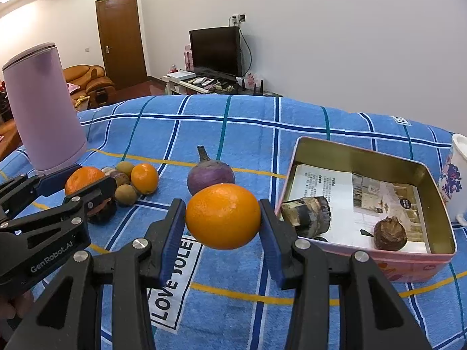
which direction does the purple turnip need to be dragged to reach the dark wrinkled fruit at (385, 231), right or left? right
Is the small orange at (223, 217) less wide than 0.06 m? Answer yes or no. yes
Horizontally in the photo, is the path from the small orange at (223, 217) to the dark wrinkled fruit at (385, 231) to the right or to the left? right
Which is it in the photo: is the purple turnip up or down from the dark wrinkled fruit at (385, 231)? up
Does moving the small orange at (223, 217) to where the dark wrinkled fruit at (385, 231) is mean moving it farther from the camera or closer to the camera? farther
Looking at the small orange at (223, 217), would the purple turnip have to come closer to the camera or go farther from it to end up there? closer
